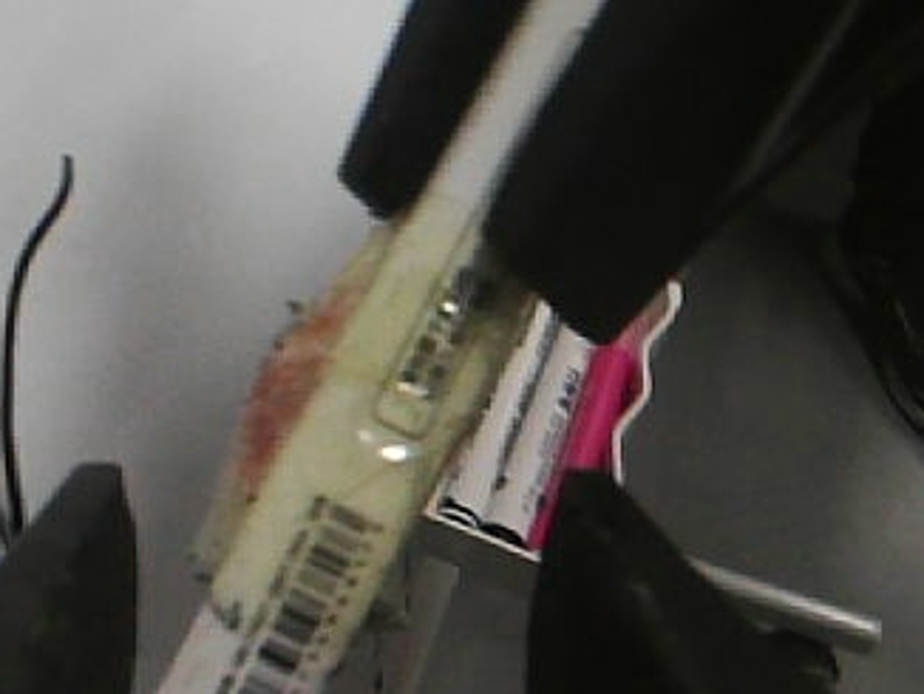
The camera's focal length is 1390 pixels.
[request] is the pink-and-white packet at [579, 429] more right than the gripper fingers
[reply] Yes
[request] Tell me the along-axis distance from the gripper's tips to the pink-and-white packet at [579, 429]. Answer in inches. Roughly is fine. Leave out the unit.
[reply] 13
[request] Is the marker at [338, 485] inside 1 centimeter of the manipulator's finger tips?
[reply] No
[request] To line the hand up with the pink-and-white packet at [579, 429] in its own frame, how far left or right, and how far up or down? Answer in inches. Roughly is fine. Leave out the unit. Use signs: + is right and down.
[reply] (4, 8)
